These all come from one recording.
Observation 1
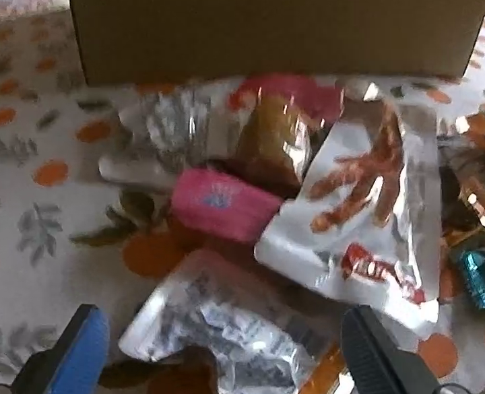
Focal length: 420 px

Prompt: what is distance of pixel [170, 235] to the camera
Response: 7.3 inches

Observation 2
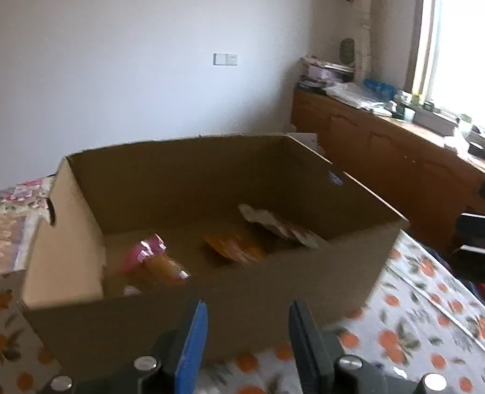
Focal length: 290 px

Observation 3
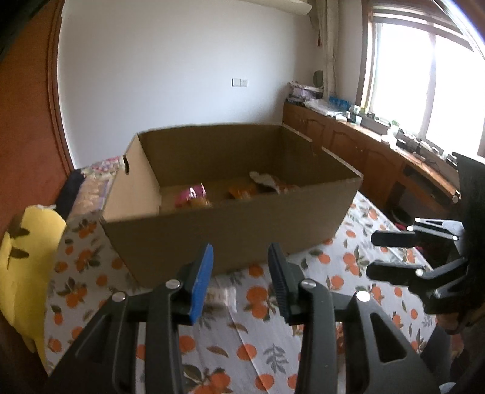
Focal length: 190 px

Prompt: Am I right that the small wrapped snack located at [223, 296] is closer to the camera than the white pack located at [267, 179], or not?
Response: Yep

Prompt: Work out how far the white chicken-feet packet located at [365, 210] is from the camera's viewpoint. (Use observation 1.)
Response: 6.8 inches

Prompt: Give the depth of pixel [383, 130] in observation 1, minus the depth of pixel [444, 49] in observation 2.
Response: -47.3 inches

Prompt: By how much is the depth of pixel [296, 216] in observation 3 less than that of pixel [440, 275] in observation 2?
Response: 5.8 inches

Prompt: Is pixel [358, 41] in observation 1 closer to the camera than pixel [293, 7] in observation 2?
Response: Yep

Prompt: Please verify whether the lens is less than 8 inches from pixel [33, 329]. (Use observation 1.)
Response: Yep

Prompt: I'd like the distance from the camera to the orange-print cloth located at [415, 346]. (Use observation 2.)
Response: 9.5 inches

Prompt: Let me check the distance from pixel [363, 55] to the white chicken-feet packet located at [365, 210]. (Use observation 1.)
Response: 6.3 inches

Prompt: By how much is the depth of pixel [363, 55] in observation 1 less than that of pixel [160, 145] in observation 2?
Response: 2.4 inches

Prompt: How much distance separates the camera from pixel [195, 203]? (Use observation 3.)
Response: 11.3 inches

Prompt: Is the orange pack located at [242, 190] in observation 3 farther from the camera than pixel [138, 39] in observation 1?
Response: Yep

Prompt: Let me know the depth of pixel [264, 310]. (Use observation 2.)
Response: 7.9 inches

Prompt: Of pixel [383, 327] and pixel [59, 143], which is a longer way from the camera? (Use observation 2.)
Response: Pixel [59, 143]

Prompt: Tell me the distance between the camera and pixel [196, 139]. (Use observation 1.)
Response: 8.2 inches

